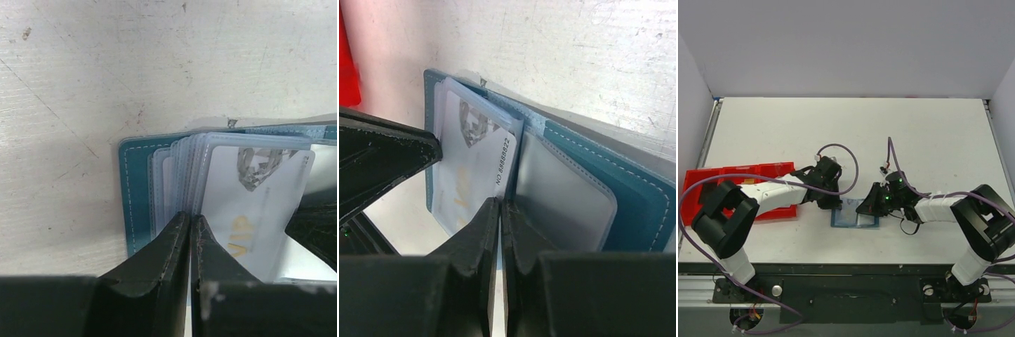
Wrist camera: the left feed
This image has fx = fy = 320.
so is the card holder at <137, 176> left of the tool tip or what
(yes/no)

yes

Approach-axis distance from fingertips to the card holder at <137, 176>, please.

0.4 inches

